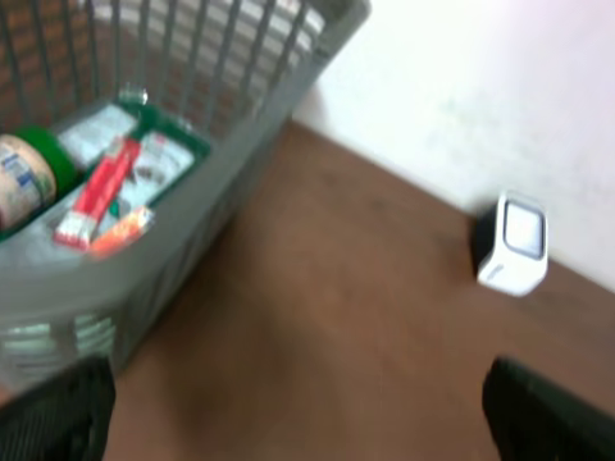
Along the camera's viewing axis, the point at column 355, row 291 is 53.2 centimetres out.
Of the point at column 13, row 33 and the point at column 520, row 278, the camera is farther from the point at column 520, row 278.
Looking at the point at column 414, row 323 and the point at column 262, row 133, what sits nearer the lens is the point at column 262, row 133.
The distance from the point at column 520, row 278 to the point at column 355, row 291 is 25.3 centimetres.
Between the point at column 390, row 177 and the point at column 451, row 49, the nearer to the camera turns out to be the point at column 451, row 49.
